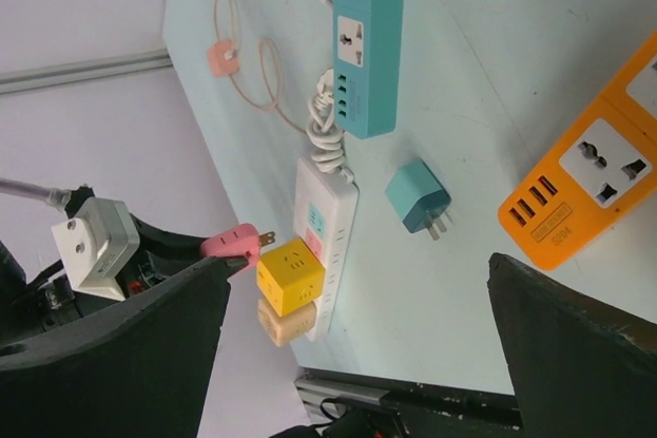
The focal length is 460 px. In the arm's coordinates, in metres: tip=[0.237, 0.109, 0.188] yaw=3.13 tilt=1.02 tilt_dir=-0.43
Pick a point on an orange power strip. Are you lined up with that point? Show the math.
Orange power strip: at (646, 122)
Spot straight below the gripper: (602, 160)
Offset right in the picture: about 0.014 m
Offset up in the picture: about 0.023 m
Picture right, in the arm's axes = (cos(yaw), sin(yaw)) = (cos(3.13), sin(3.13)) = (-1.000, 0.012)
Picture up, in the arm's axes = (-sin(yaw), cos(yaw)) = (-0.012, -1.000)
Move = offset right * picture right + offset up * picture up = 0.014 * (-1.000, 0.012) + 0.023 * (-0.012, -1.000) = (-0.014, -0.023) m
Target = tip + move = (0.237, 0.109) + (-0.014, -0.023) = (0.223, 0.086) m
Distance to move = sqrt((-0.014)^2 + (-0.023)^2) = 0.027 m
Lined up (within 0.02 m)? 0.027 >= 0.02, so no
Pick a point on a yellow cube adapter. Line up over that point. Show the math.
Yellow cube adapter: at (290, 267)
Spot straight below the gripper: (602, 160)
Offset right in the picture: about -0.294 m
Offset up in the picture: about -0.235 m
Picture right, in the arm's axes = (cos(yaw), sin(yaw)) = (cos(3.13), sin(3.13)) = (-1.000, 0.012)
Picture up, in the arm's axes = (-sin(yaw), cos(yaw)) = (-0.012, -1.000)
Move = offset right * picture right + offset up * picture up = -0.294 * (-1.000, 0.012) + (-0.235) * (-0.012, -1.000) = (0.297, 0.231) m
Target = tip + move = (0.237, 0.109) + (0.297, 0.231) = (0.534, 0.340) m
Distance to move = sqrt(0.297^2 + 0.231^2) = 0.376 m
Lined up before the move (within 0.02 m)? 0.376 >= 0.02, so no
